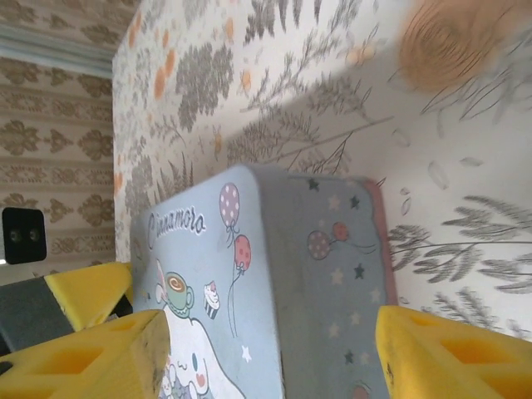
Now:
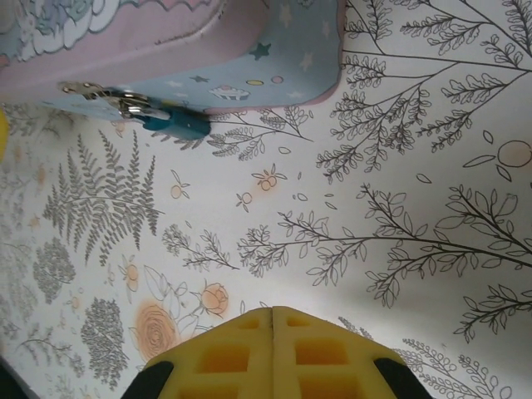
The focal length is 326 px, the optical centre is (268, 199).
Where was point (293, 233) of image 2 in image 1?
out of view
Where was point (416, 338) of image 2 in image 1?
out of view
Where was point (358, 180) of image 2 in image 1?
out of view
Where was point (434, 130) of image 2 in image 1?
out of view
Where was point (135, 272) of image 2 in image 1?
out of view
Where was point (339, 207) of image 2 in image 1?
out of view
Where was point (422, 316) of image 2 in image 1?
out of view
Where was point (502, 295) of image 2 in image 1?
out of view
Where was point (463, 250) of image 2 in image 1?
out of view
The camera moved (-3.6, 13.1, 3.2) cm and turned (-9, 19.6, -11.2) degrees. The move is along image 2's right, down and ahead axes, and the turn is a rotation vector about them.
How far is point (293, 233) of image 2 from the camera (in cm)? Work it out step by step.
Same point in image 1: out of view, so can't triangulate
Estimated depth: about 14.8 cm
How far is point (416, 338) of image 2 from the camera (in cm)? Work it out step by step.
Same point in image 1: out of view, so can't triangulate
Estimated depth: about 11.8 cm
